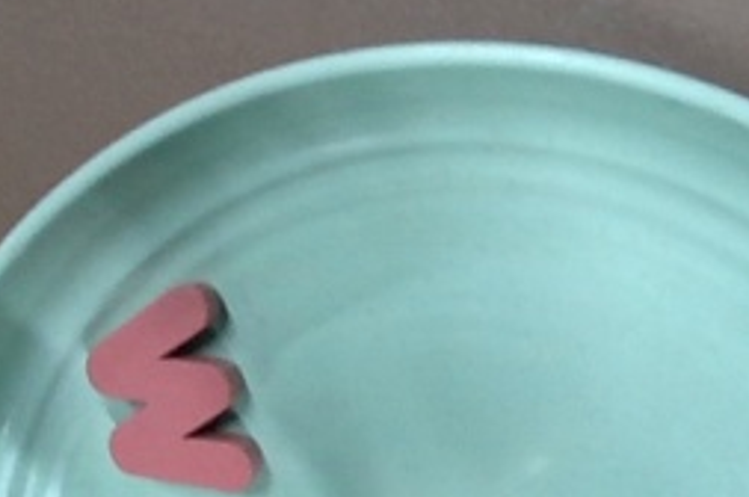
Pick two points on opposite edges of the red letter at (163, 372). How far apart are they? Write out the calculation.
Physical size ≈ 3.3 cm
Edge pixels: (146, 306), (193, 487)
Size in pixels = √((193 - 146)² + (487 - 306)²) = 187 px
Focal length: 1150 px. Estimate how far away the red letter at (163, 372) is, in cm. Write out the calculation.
Depth = focal length · physical size / size in pixels = 1150 · 3.3 / 187 = 20.3 cm
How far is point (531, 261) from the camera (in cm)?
18.3
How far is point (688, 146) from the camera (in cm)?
16.3
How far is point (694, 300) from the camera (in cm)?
17.8
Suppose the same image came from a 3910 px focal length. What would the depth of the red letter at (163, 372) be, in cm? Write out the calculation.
Depth = focal length · physical size / size in pixels = 3910 · 3.3 / 187 = 69.0 cm
